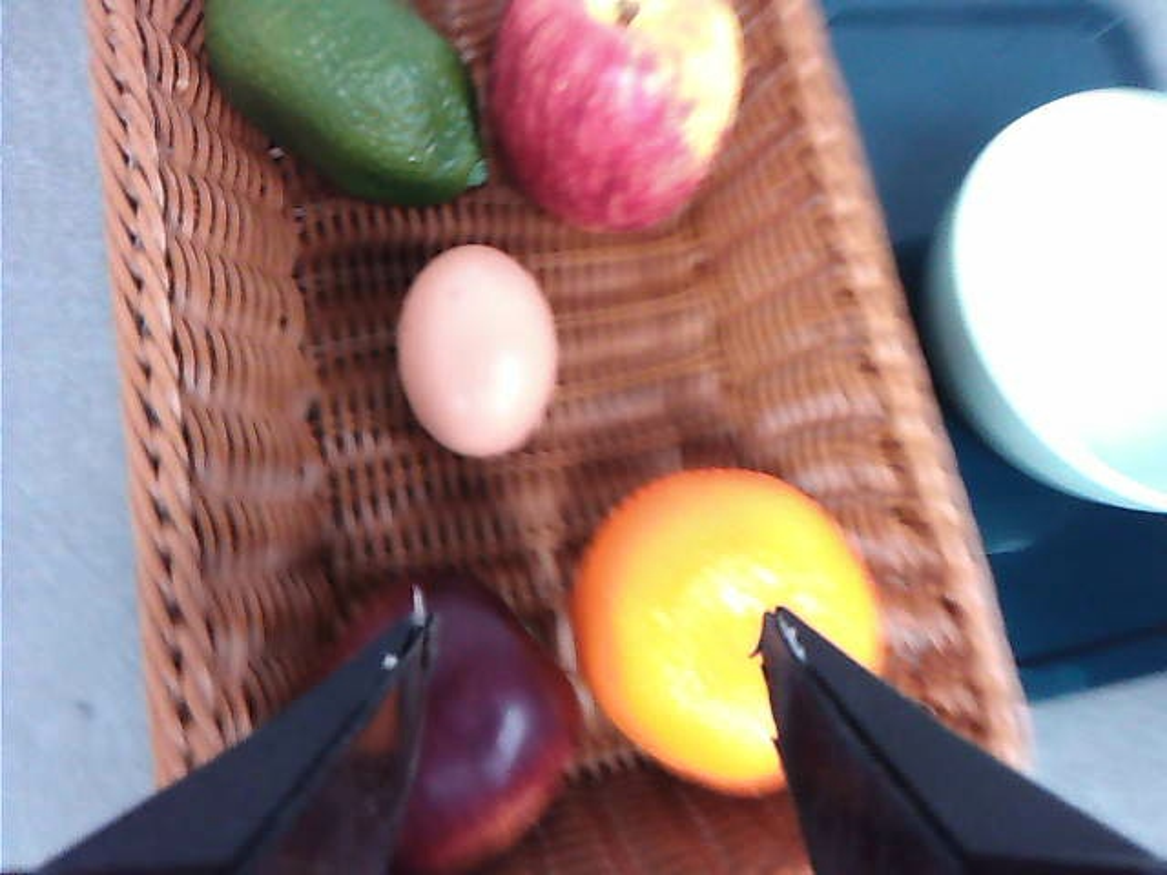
(1) In this photo, which way should my eyes move to go from the green avocado at column 351, row 82 to the red-streaked apple at column 613, row 92, left or right?
Solution: right
(2) Would you need to add to the green avocado at column 351, row 82's x-coordinate to reach the centre's x?
Solution: yes
